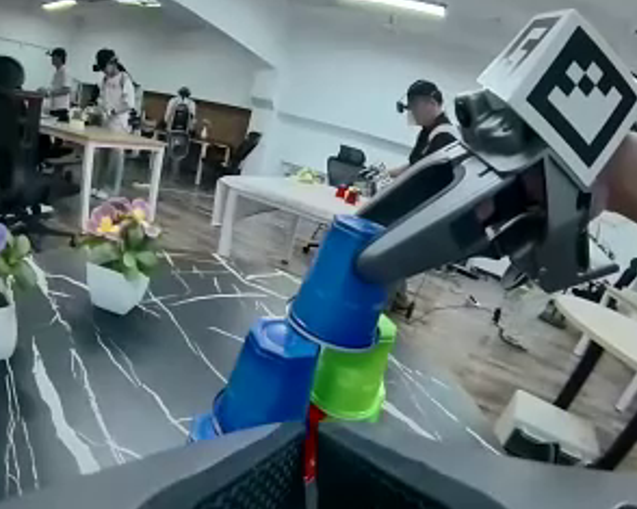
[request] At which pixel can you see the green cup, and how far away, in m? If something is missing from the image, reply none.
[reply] [354, 375], 0.25 metres
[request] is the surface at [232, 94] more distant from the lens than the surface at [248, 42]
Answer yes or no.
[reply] Yes.
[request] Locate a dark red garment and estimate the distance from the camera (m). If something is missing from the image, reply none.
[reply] none
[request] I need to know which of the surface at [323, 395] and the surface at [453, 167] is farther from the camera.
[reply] The surface at [323, 395].
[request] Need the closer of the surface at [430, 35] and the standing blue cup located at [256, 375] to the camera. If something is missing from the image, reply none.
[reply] The standing blue cup located at [256, 375].
